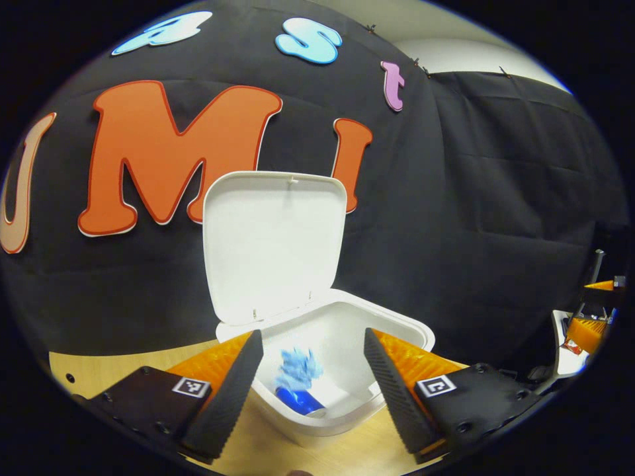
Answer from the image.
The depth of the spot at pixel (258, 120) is 35 centimeters.
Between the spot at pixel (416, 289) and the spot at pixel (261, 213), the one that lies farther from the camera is the spot at pixel (416, 289).
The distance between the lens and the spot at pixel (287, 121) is 39 centimeters.
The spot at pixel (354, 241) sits 64 centimeters from the camera.
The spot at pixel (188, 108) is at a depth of 25 centimeters.
